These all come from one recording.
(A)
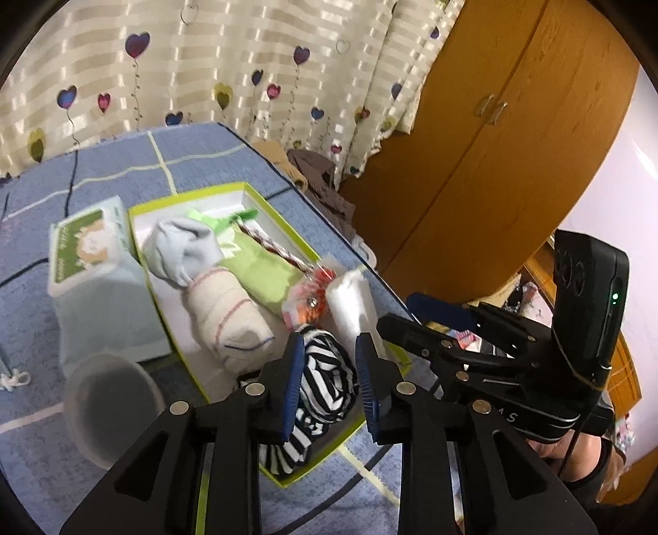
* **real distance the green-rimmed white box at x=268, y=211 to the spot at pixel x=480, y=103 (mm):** 828
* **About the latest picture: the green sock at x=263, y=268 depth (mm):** 218
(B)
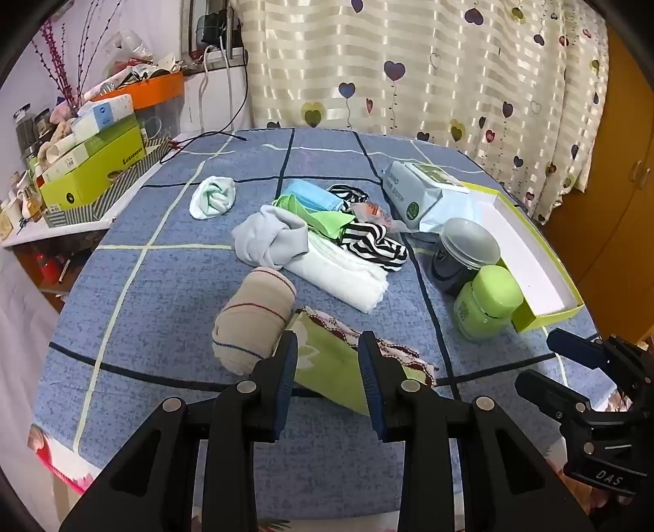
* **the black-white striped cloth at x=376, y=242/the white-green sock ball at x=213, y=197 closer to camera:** black-white striped cloth
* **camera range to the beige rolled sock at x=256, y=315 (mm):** 171
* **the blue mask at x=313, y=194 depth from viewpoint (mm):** 299
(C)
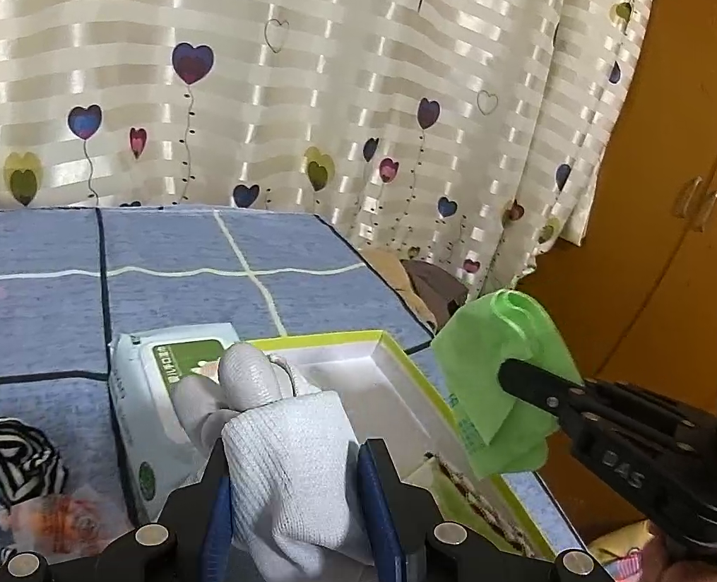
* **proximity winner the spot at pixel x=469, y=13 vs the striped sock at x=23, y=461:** striped sock at x=23, y=461
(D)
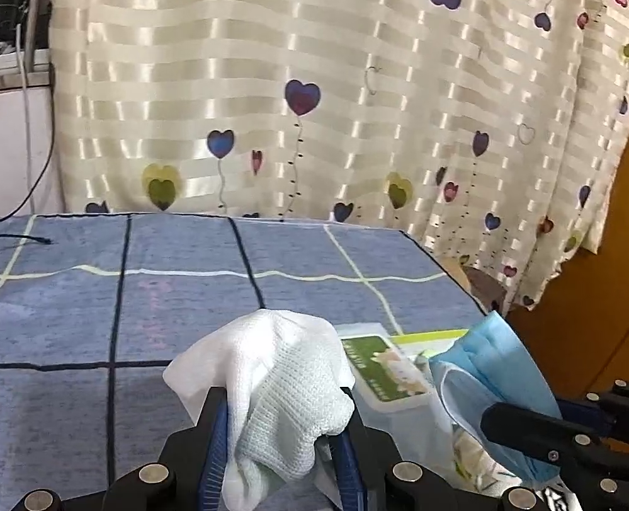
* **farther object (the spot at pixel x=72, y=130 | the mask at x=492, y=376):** spot at pixel x=72, y=130
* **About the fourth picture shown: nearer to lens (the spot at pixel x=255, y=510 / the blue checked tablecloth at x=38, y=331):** spot at pixel x=255, y=510
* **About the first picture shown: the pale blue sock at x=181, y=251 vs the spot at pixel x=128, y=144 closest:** pale blue sock at x=181, y=251
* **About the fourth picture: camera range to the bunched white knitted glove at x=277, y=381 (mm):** 106
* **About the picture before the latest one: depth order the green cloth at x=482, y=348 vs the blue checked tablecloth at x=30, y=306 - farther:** blue checked tablecloth
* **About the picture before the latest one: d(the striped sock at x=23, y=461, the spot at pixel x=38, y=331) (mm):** 151
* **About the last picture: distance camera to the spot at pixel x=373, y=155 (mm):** 740
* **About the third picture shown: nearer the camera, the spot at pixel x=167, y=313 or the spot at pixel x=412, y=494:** spot at pixel x=412, y=494
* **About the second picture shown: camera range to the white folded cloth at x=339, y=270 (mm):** 234
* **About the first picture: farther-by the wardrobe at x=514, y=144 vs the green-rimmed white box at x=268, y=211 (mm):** 285
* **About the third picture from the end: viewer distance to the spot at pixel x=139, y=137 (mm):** 441
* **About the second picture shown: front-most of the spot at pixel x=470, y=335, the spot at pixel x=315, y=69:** spot at pixel x=470, y=335
